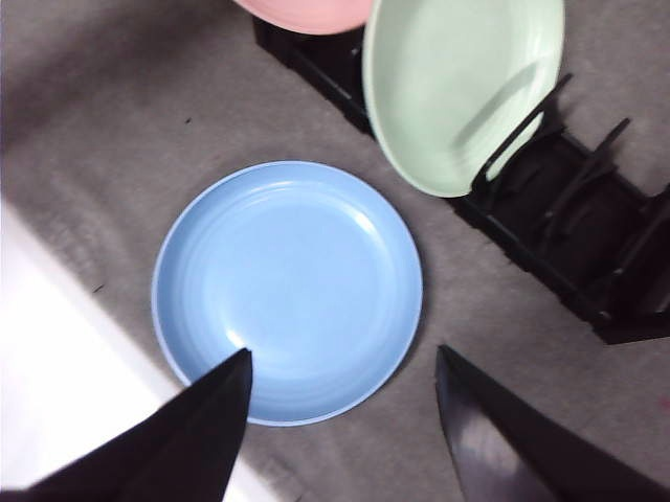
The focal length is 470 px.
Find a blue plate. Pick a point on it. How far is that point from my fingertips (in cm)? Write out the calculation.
Where the fingertips would meet: pixel (347, 362), depth: about 12.3 cm
Blue plate: pixel (288, 288), depth: about 37.3 cm
Ahead = object depth - fingertip depth = 37.3 - 12.3 = 25.0 cm
Right of the fingertips: about -4.5 cm
Down from the fingertips: about 0.1 cm
Straight-line distance = sqrt(ahead^2 + right^2 + down^2) = sqrt(25.0^2 + (-4.5)^2 + 0.1^2) = 25.4 cm
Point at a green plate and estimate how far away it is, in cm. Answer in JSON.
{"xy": [455, 88], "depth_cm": 37.6}
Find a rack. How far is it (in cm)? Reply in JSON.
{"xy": [565, 224], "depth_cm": 39.0}
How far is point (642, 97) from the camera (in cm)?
44.1
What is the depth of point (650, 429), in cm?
36.3
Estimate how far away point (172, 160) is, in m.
0.405
